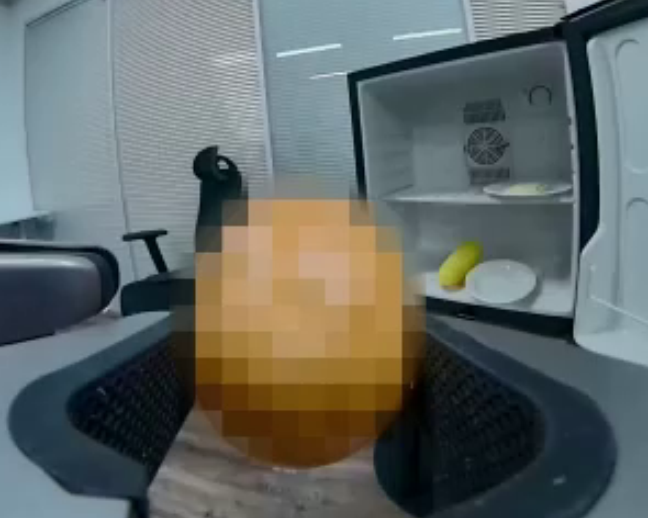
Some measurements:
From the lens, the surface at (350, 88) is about 0.584 meters away.
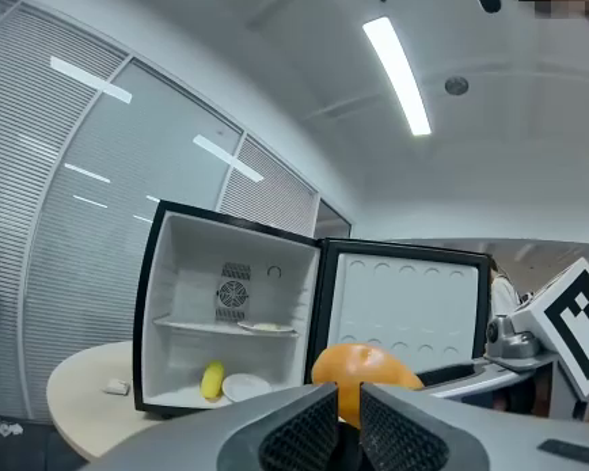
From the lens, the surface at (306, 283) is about 0.535 meters away.
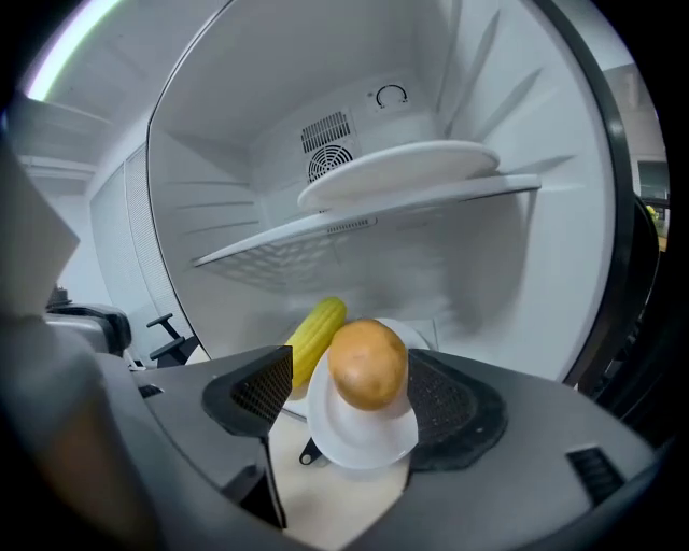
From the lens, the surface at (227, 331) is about 0.220 meters away.
